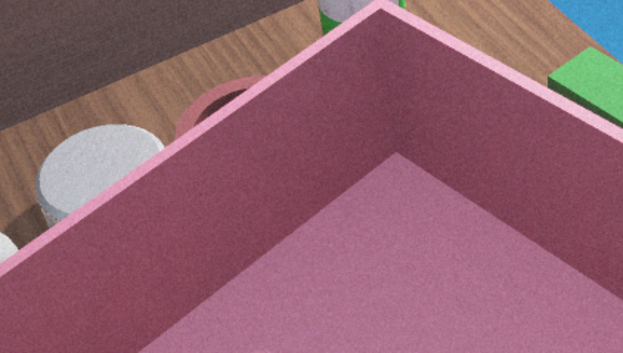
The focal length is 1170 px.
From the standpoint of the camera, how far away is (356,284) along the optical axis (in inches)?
26.70

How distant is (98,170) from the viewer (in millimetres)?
723

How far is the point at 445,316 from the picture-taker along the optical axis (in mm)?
655

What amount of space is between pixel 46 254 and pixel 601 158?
278mm

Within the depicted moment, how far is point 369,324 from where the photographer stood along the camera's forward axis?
2.160ft

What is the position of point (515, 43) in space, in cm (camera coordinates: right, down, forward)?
(13.9, -9.1, 80.5)

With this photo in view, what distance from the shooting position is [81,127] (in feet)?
2.64

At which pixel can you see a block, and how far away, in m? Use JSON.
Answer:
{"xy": [613, 93], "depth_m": 0.710}

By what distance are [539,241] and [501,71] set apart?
0.382 feet

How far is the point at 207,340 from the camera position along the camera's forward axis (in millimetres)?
664

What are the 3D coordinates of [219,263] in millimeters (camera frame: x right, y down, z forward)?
(-53, 50, 676)

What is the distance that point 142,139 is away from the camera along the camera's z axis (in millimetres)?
737

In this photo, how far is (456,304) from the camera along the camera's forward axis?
0.66m
